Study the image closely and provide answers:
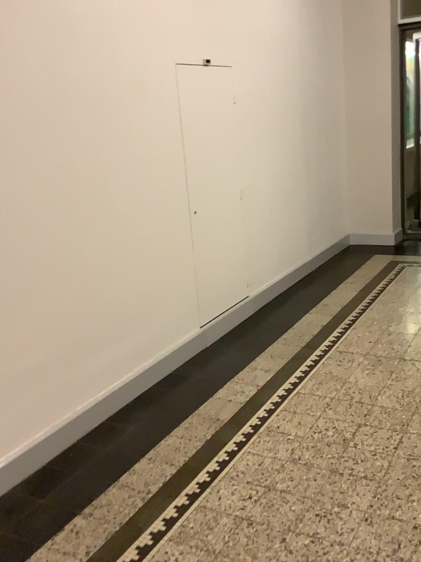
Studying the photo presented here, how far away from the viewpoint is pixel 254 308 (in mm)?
4574

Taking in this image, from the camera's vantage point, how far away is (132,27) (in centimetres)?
316

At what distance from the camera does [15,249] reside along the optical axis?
2607mm

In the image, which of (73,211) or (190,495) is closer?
(190,495)

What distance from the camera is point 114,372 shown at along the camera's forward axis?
10.8 feet

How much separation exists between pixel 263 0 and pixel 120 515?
12.0 ft

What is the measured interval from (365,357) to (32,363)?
6.14ft

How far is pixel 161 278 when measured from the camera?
3580 mm

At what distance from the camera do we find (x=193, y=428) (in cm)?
297

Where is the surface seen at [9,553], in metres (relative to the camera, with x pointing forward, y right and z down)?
(2.24, -0.70, 0.95)

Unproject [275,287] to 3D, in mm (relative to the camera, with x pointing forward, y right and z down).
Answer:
(4904, 515, 52)

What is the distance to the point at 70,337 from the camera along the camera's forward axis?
9.69 feet

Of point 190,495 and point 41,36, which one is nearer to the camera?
point 190,495

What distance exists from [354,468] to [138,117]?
2038mm

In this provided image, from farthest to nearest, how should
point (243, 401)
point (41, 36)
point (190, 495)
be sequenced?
point (243, 401)
point (41, 36)
point (190, 495)

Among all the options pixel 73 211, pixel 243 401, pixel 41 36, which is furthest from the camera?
pixel 243 401

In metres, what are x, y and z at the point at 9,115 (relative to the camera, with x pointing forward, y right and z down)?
(2.53, -0.82, -0.67)

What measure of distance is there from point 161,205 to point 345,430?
159cm

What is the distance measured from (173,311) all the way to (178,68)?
1422mm

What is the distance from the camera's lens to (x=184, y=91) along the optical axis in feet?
12.0

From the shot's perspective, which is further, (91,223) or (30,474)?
(91,223)

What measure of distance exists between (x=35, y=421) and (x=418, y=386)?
1.88 metres

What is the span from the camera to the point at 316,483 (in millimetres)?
2462
